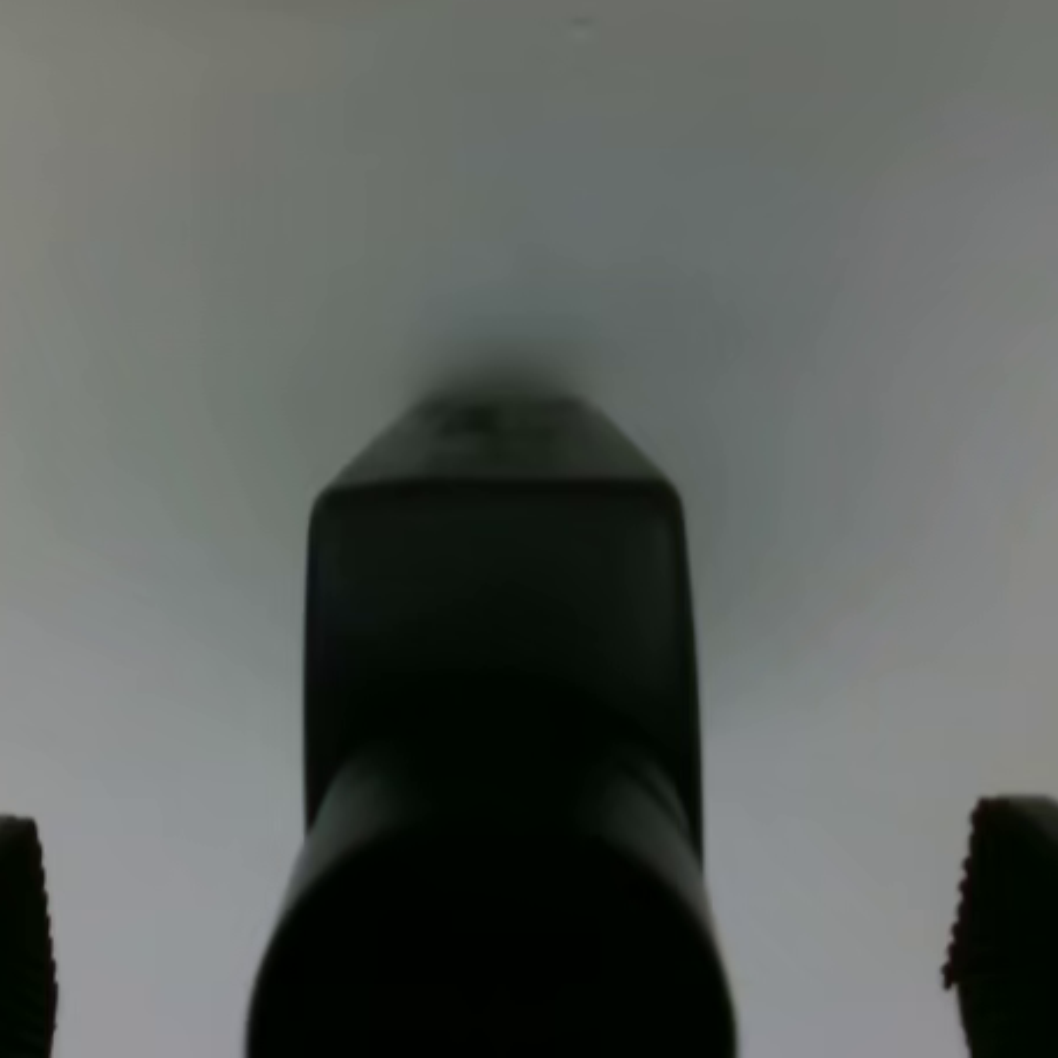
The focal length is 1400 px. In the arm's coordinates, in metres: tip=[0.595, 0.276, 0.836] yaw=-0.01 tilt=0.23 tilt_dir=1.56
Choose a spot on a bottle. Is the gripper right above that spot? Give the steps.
Bottle: pixel (502, 641)
Going straight down, the gripper lands at: (504, 853)
Gap right in the image ≈ 0.000 m
Gap up in the image ≈ 0.016 m
Image right, in the arm's axes = (cos(yaw), sin(yaw)) = (cos(-0.01), sin(-0.01)) = (1.000, -0.010)
Image up, in the arm's axes = (-sin(yaw), cos(yaw)) = (0.010, 1.000)
Move = gap right × image right + gap up × image up = 0.000 × (1.000, -0.010) + 0.016 × (0.010, 1.000) = (0.000, 0.016) m
Goal = tip + move = (0.595, 0.276) + (0.000, 0.016) = (0.595, 0.292) m
Distance to move = √(0.000² + 0.016²) = 0.016 m
Lined up (within 0.02 m)? 0.016 < 0.02, so yes
